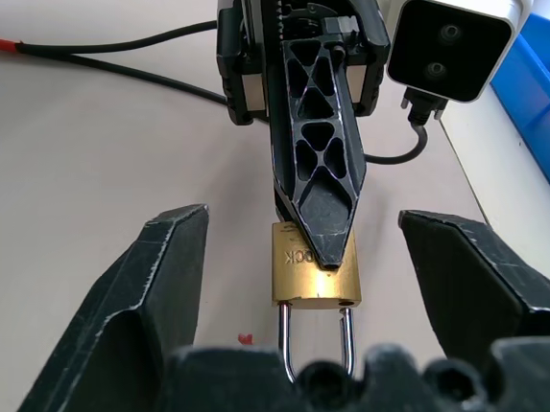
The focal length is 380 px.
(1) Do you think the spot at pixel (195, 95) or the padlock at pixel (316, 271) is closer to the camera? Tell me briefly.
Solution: The padlock at pixel (316, 271) is closest.
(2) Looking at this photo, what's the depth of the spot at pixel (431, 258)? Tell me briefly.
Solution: I'd say 9.2 cm.
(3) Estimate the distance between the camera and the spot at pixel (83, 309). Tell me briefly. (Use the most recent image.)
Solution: Looks like 6.2 cm.
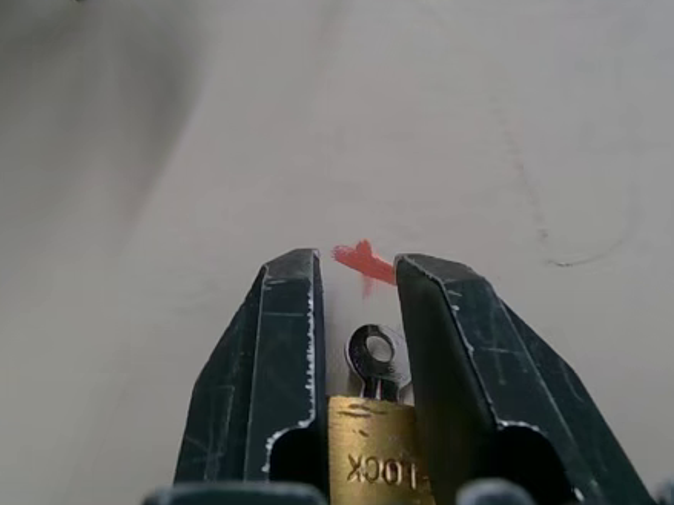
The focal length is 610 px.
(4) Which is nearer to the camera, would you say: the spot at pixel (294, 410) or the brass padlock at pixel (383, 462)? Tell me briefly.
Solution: The spot at pixel (294, 410).
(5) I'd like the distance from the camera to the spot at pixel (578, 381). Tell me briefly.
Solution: The camera is 6.8 cm from the spot at pixel (578, 381).
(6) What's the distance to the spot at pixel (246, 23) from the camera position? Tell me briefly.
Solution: Looks like 15.0 cm.
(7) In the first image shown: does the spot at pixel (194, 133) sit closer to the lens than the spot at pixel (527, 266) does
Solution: No.
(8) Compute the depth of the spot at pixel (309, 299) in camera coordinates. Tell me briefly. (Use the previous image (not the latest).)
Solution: Maybe 9.9 cm.
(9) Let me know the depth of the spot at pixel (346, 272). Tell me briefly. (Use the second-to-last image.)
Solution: 10.2 cm.
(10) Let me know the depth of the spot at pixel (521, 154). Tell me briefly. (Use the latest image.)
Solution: The depth is 13.4 cm.
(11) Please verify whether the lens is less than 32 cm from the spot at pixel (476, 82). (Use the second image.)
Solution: Yes.
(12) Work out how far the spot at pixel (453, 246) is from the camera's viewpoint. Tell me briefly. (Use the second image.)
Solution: Roughly 12.4 cm.
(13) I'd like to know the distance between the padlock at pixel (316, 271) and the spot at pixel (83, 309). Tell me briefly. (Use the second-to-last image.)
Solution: Looks like 5.7 cm.
